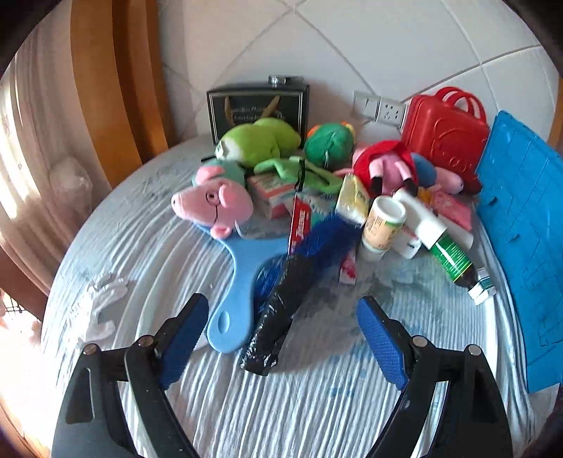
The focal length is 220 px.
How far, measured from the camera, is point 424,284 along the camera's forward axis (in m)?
0.288

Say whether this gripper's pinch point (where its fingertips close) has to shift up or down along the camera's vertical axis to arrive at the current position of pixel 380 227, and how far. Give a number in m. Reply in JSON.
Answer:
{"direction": "up", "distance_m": 0.049}

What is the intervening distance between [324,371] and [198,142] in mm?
700

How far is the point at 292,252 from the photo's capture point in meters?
0.290

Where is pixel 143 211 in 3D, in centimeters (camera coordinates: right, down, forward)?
(-29.5, -5.9, 39.7)

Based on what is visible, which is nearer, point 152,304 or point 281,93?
point 152,304

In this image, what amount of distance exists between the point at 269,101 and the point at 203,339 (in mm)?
532

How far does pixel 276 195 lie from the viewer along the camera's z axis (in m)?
0.347

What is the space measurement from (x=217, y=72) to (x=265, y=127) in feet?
1.068

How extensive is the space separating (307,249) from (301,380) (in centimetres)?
16.6

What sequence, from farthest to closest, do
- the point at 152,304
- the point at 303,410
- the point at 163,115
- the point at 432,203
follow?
the point at 163,115, the point at 432,203, the point at 152,304, the point at 303,410

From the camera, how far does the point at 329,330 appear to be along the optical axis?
0.250 meters

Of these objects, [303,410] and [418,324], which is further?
[418,324]

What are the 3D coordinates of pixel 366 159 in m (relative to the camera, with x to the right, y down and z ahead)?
(0.131, -0.121, 0.298)

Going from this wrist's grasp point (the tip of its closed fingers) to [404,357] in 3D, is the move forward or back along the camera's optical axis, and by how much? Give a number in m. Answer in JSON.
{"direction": "back", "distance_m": 0.067}

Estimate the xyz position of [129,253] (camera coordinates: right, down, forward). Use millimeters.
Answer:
(-274, 26, 322)

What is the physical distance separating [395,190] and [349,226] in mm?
98

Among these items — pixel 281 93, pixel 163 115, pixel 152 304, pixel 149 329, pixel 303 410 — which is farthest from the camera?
pixel 163 115

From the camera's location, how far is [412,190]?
0.280 metres

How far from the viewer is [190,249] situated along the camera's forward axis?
0.332 m

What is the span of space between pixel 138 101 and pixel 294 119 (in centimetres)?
52.6

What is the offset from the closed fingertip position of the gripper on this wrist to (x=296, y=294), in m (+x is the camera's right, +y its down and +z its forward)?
(0.018, 0.027, 0.105)

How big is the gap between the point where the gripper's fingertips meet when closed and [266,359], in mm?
114

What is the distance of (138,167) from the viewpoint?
659 mm

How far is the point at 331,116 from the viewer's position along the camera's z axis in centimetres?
56.5

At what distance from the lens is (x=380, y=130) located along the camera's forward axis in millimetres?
550

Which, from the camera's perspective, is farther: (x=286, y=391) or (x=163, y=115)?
(x=163, y=115)
